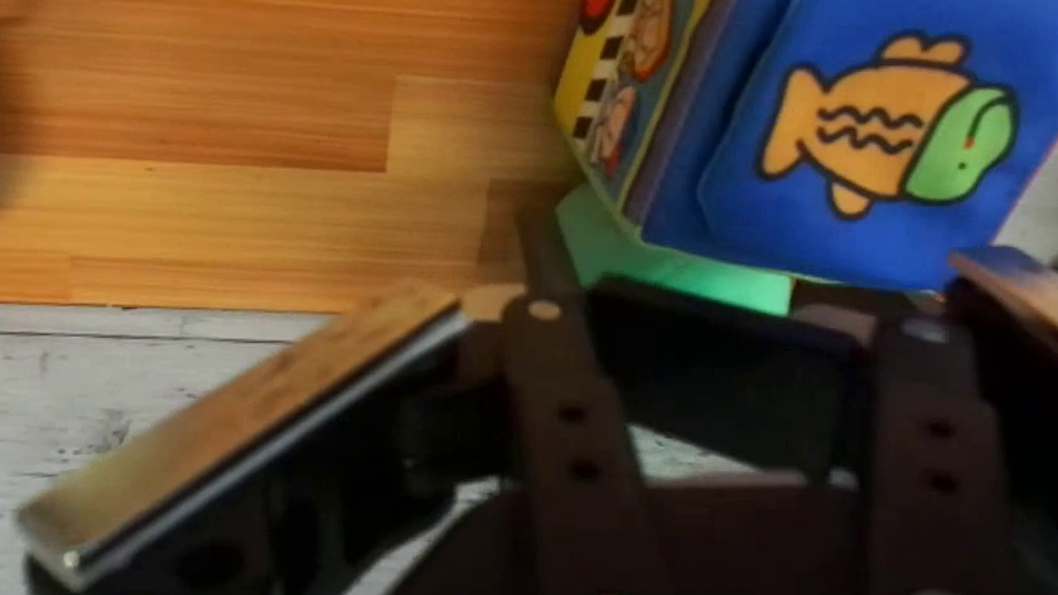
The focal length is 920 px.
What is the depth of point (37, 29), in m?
0.25
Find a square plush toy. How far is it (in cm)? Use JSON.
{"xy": [851, 27], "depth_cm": 16.5}
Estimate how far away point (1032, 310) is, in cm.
11.5
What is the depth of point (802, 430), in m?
0.12
